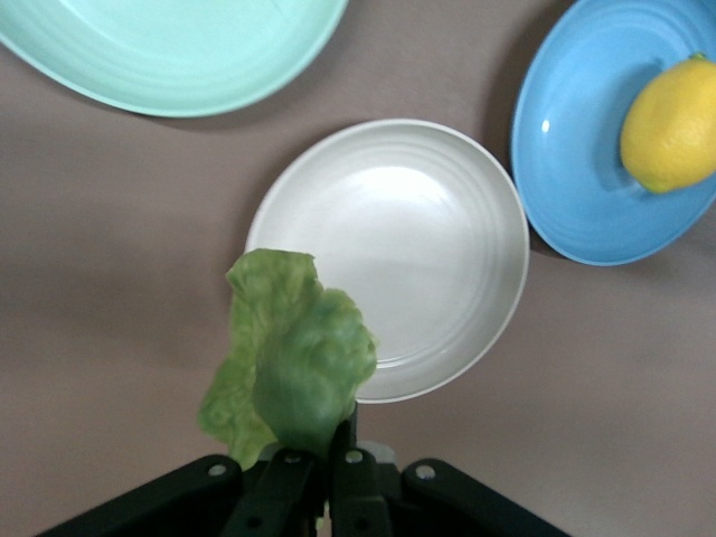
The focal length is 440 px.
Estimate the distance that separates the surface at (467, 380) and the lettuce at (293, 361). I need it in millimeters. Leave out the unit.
264
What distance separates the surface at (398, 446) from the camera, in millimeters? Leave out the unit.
362
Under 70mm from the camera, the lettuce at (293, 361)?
No
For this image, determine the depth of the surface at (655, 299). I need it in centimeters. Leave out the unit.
38.4
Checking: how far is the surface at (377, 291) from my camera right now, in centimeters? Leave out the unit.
31.0
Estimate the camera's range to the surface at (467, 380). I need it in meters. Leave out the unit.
0.359
